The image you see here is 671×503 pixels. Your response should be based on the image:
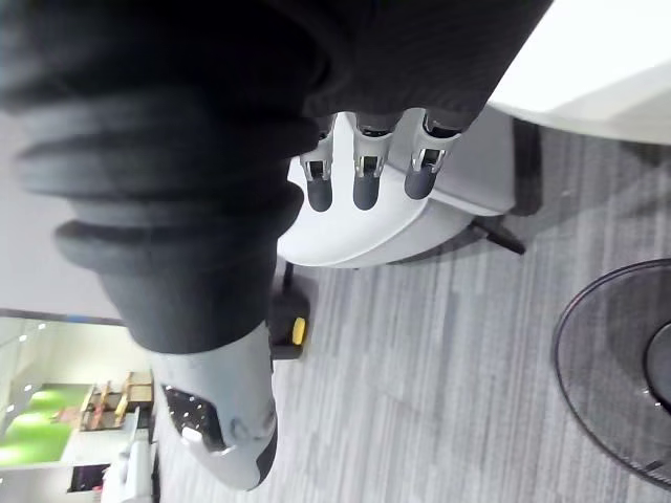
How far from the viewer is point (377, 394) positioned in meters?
1.00

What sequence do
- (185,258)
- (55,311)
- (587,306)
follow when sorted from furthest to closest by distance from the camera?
(55,311) → (587,306) → (185,258)

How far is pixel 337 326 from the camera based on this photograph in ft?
4.21

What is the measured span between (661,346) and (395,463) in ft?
2.23

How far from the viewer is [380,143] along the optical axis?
0.13m

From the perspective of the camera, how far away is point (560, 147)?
66.1 cm

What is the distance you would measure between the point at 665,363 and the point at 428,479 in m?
0.57

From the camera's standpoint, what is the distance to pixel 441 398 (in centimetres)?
80.0

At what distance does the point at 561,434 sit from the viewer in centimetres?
56.9

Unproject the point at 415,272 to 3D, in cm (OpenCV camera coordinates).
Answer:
(26.9, 3.7, 95.8)

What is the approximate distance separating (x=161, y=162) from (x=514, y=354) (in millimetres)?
780

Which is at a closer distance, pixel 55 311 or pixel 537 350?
pixel 537 350

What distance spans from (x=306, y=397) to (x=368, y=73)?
4.859 feet

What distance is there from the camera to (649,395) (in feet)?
1.59

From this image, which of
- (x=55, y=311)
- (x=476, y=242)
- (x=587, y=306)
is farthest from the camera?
(x=55, y=311)

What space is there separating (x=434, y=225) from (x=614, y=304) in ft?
1.09

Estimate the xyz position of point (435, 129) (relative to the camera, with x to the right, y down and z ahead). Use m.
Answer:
(0.039, -0.047, 0.114)

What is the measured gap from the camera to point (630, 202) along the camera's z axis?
0.55 m

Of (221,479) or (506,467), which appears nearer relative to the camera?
(221,479)

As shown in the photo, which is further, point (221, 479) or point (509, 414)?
point (509, 414)

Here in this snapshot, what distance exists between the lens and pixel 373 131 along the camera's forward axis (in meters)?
0.12

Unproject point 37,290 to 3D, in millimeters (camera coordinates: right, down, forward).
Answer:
(-1145, 122, 1255)

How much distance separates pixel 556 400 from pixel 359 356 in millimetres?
626
